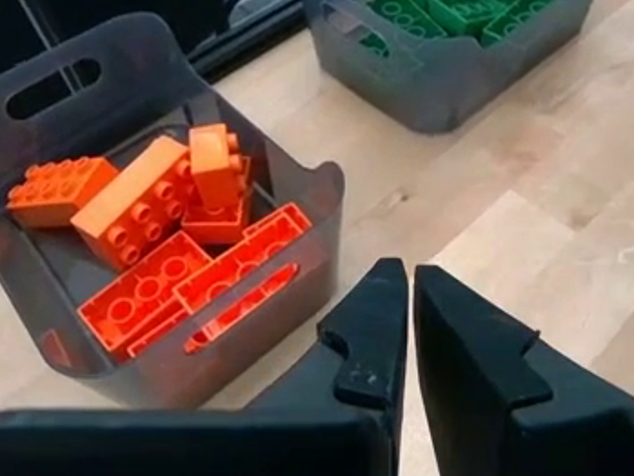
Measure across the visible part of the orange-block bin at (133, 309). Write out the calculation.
Actual size ~ 6.5 cm
Opposite edges: (97, 339), (206, 254)
Size in the image = sqrt((206 - 97)**2 + (339 - 254)**2) = 138 px
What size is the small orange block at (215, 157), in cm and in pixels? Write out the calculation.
Actual size ~ 4.3 cm
Opposite edges: (208, 126), (226, 206)
Size in the image = sqrt((226 - 208)**2 + (206 - 126)**2) = 82 px
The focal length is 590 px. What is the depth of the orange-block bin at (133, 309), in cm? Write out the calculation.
Distance from the camera = focal length * actual size / size in the image = 590 * 6.5 / 138 = 27.8 cm
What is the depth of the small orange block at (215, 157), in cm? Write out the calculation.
Distance from the camera = focal length * actual size / size in the image = 590 * 4.3 / 82 = 30.9 cm
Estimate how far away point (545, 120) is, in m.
0.378
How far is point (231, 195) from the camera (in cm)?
31.0
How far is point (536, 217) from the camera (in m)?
0.333
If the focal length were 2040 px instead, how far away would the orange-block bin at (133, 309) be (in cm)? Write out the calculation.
Distance from the camera = focal length * actual size / size in the image = 2040 * 6.5 / 138 = 96.1 cm
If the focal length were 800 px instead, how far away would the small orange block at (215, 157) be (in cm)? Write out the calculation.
Distance from the camera = focal length * actual size / size in the image = 800 * 4.3 / 82 = 42.0 cm
